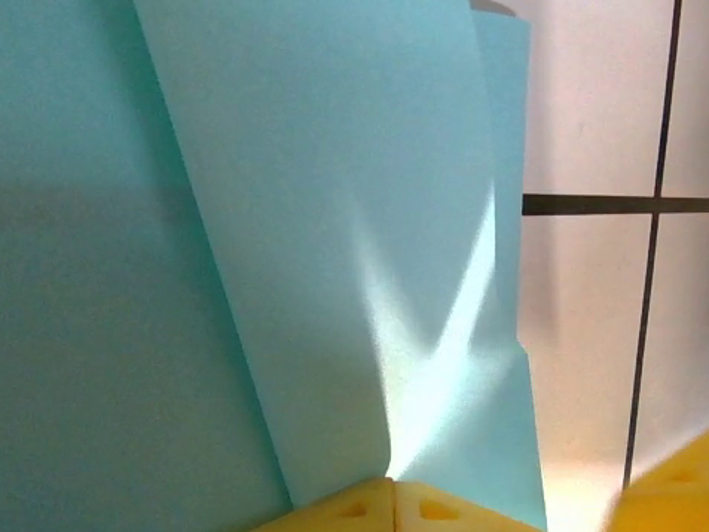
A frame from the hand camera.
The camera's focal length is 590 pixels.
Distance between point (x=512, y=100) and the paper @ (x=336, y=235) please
About 4.3 centimeters
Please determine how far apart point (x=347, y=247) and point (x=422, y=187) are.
About 1.7 centimeters
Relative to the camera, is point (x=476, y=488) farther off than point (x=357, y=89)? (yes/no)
Yes
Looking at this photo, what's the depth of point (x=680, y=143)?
About 14.4 centimeters
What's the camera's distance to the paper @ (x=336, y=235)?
About 7.9 centimeters
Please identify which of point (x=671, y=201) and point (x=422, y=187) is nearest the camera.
Point (x=422, y=187)
